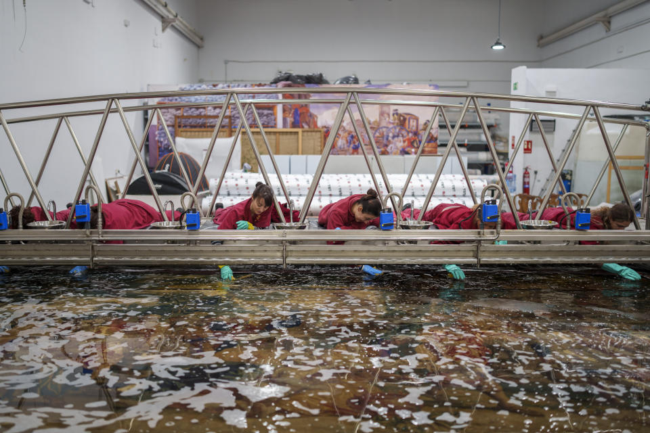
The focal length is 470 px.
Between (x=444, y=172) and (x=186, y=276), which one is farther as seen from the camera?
(x=444, y=172)

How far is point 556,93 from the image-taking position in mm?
7566

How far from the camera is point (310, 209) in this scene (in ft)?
16.1

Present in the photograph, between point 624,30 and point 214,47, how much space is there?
8380mm

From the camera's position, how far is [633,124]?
3.28 meters

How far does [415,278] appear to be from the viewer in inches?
109

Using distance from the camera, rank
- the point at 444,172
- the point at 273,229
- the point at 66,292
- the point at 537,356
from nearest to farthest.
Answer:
the point at 537,356 < the point at 66,292 < the point at 273,229 < the point at 444,172

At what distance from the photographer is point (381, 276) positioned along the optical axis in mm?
2816

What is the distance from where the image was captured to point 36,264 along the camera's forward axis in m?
2.68

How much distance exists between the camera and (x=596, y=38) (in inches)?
354

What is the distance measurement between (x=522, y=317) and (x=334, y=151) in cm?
619

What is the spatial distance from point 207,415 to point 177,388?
19cm

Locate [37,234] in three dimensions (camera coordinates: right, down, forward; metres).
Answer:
(-1.66, 0.10, 2.70)

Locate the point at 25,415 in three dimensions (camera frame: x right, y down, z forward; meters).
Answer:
(-0.86, 0.57, 1.34)

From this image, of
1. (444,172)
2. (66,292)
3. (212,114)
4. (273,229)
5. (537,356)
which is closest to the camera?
(537,356)

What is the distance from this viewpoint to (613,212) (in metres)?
2.97

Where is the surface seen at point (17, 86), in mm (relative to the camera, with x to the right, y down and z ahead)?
(-2969, -1254, 4504)

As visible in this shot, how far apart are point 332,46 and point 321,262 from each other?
9358mm

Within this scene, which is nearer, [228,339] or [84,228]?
[228,339]

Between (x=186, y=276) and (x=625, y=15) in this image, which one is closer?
(x=186, y=276)

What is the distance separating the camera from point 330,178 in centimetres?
547

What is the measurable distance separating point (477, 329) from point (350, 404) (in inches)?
31.9

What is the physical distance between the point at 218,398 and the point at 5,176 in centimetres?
401
